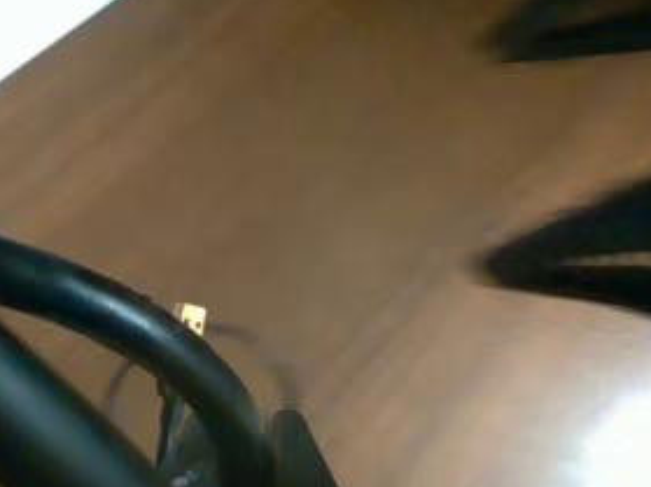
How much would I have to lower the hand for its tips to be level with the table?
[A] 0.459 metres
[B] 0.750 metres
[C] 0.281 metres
A

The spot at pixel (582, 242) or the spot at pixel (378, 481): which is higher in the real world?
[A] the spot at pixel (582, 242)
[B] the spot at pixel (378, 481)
A

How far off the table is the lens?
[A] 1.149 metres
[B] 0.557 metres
B

